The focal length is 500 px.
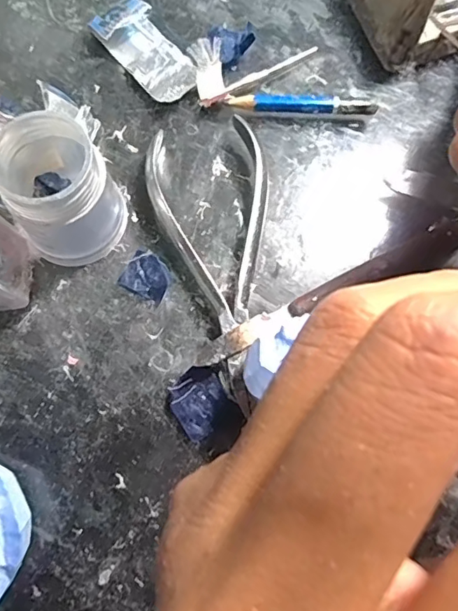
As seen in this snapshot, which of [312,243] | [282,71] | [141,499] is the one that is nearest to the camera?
[141,499]

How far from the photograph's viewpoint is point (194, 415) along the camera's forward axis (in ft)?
0.641

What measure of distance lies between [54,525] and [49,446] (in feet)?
0.096

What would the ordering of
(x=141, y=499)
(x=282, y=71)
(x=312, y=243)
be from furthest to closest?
(x=282, y=71) → (x=312, y=243) → (x=141, y=499)

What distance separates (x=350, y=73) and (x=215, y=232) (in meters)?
0.103

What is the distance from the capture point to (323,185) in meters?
0.227

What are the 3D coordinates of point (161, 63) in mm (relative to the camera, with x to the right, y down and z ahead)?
(-33, -115, 238)

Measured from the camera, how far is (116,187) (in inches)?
8.63

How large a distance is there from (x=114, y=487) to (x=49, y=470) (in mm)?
26

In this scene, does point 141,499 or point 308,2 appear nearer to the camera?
point 141,499

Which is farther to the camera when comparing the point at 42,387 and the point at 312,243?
the point at 312,243

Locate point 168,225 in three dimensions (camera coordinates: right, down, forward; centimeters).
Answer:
(-2.6, -3.4, 20.9)

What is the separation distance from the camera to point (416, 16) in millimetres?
218

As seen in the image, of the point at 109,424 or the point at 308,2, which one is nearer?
the point at 109,424

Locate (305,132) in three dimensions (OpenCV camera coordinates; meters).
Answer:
(0.034, -0.079, 0.234)

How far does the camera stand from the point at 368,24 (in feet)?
0.798

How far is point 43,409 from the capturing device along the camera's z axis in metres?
0.194

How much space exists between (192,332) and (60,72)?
5.67 inches

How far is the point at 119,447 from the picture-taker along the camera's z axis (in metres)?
0.192

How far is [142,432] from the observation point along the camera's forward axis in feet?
0.638

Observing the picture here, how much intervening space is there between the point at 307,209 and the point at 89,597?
176mm

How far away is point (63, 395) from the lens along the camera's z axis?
0.643ft

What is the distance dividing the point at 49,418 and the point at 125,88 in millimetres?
156
